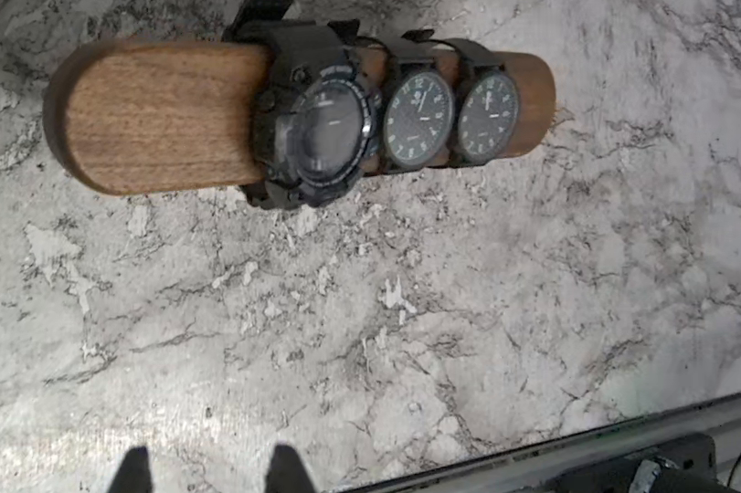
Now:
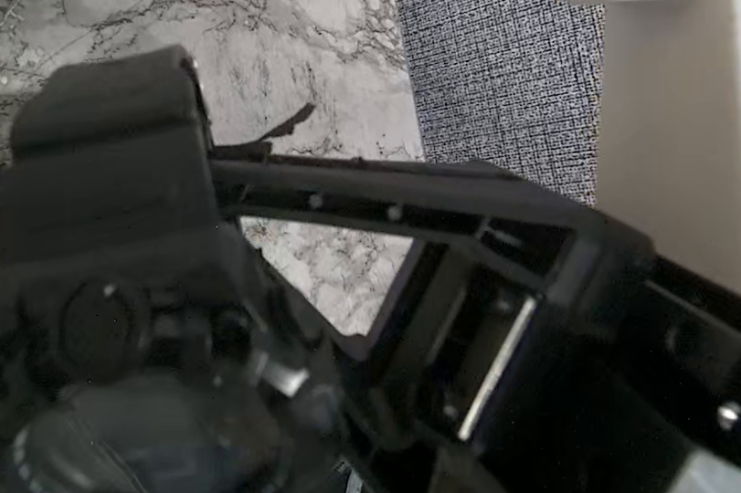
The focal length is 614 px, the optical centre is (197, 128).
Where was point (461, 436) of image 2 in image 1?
moved
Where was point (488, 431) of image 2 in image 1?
moved
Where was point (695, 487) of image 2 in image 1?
out of view
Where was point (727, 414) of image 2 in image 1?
out of view
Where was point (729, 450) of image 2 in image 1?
out of view
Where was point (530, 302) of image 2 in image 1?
out of view
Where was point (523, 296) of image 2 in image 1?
out of view
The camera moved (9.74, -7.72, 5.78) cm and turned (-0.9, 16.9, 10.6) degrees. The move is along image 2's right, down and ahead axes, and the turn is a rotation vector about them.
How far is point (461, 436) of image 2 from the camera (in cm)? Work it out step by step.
In image 1: it moved, so can't triangulate
Depth ~ 10.2 cm
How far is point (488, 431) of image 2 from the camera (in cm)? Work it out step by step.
In image 1: it moved, so can't triangulate
Depth ~ 10.1 cm
